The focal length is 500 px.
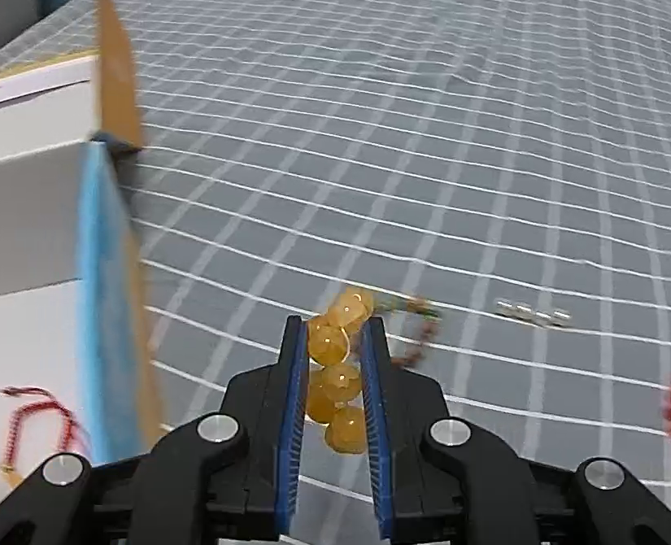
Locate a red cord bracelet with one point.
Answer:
(41,426)

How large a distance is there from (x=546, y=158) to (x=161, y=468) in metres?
0.506

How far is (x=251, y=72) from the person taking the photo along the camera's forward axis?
616 millimetres

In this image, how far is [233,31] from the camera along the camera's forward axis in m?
0.716

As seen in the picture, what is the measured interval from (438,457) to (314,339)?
0.177 feet

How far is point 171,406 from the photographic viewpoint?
0.298 m

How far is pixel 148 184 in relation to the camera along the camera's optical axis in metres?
0.443

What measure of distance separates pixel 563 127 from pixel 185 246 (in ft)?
1.442

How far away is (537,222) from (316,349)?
0.347m

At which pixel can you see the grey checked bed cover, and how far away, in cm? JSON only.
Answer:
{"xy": [489, 136], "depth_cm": 51.0}

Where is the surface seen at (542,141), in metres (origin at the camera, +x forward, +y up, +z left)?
(0.506, 0.139, -0.229)

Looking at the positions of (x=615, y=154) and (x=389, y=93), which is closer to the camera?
(x=615, y=154)

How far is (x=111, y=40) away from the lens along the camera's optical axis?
1.074ft

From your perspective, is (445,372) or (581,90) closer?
(445,372)

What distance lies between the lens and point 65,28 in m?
0.755

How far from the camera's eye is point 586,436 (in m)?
0.273

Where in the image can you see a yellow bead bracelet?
(337,380)

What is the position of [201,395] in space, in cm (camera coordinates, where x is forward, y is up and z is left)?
(30.2, -7.9, 8.4)

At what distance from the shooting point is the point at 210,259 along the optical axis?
0.377 meters

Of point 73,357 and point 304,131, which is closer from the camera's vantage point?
point 73,357
